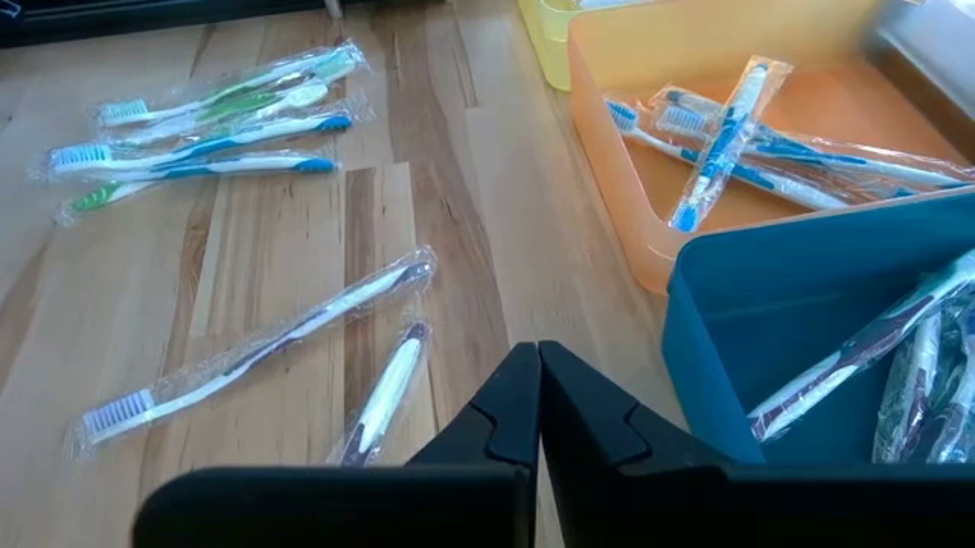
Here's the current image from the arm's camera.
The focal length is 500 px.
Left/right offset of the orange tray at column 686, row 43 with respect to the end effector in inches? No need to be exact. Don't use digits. Five inches right
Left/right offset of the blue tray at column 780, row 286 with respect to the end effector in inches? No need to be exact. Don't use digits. Five inches right
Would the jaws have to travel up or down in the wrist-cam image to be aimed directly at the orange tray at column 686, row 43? Up
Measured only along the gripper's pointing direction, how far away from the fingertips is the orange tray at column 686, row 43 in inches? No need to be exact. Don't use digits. Eleven inches
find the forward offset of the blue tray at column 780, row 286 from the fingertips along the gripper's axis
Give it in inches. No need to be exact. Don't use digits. Five inches
